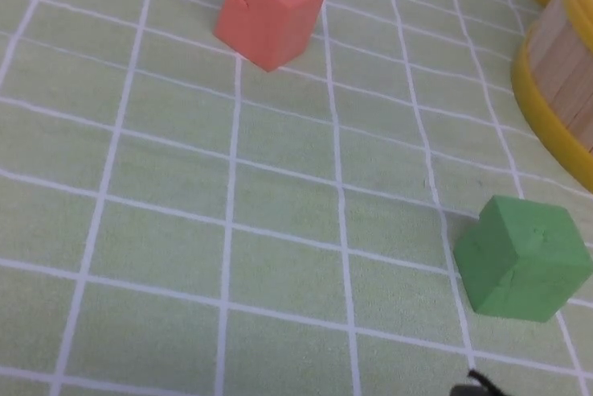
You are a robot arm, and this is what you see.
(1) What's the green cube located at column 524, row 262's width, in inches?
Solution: 2.2 inches
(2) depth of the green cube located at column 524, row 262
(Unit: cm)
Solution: 27.5 centimeters
